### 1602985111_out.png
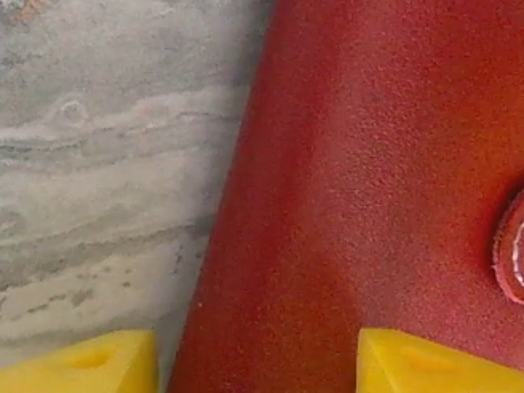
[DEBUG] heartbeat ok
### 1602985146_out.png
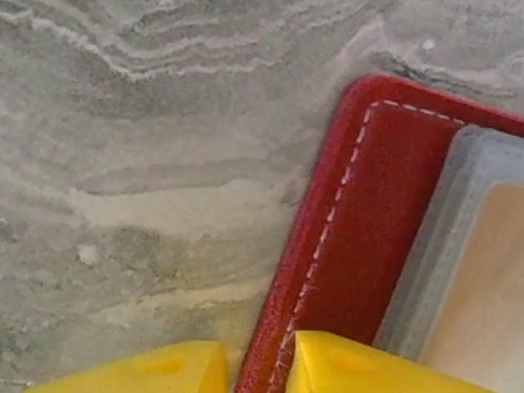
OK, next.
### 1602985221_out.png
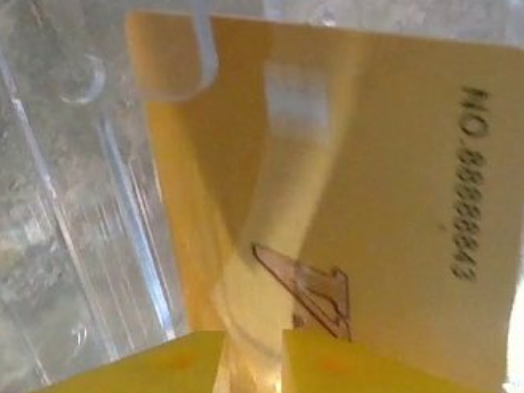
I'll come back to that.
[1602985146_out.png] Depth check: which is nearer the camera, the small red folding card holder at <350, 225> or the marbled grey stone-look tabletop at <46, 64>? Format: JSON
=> {"answer": "marbled grey stone-look tabletop"}
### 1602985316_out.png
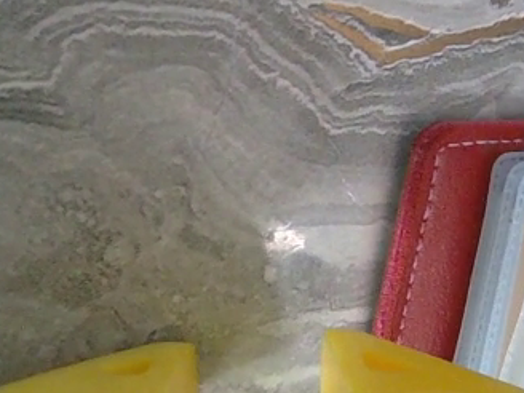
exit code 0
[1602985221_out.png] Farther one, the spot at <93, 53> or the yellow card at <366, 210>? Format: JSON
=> {"answer": "spot at <93, 53>"}
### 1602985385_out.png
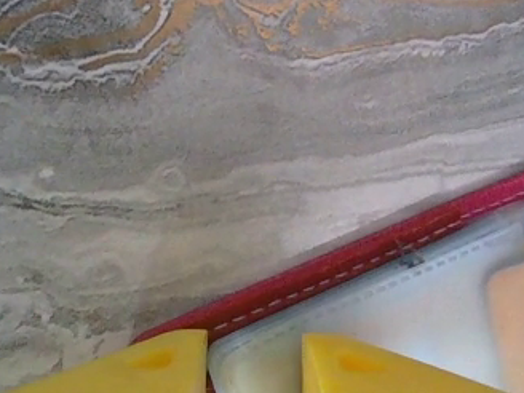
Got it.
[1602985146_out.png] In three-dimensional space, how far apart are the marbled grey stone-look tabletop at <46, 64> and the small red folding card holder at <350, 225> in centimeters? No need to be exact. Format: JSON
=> {"answer_cm": 5}
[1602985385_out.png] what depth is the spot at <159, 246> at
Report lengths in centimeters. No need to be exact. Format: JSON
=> {"answer_cm": 9}
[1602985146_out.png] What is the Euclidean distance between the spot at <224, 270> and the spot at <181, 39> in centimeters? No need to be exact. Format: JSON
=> {"answer_cm": 3}
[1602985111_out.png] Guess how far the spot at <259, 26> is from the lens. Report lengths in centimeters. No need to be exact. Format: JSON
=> {"answer_cm": 9}
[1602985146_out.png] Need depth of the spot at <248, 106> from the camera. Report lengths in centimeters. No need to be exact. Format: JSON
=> {"answer_cm": 8}
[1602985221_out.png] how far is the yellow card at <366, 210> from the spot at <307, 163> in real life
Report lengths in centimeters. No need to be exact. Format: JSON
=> {"answer_cm": 1}
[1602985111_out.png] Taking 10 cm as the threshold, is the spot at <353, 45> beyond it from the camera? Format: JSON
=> {"answer": false}
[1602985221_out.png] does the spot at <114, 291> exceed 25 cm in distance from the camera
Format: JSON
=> {"answer": false}
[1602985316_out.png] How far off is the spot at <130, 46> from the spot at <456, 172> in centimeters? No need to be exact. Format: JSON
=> {"answer_cm": 5}
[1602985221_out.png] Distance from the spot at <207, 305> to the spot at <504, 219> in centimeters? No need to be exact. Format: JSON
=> {"answer_cm": 5}
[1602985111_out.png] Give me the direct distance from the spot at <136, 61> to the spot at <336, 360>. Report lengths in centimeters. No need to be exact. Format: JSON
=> {"answer_cm": 5}
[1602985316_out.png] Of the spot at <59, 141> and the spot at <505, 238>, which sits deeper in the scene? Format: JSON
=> {"answer": "spot at <505, 238>"}
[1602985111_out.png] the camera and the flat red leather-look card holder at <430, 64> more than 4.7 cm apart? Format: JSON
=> {"answer": true}
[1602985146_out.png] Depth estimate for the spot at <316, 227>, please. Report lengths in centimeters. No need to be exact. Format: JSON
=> {"answer_cm": 9}
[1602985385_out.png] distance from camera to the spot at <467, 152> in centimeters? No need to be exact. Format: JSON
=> {"answer_cm": 11}
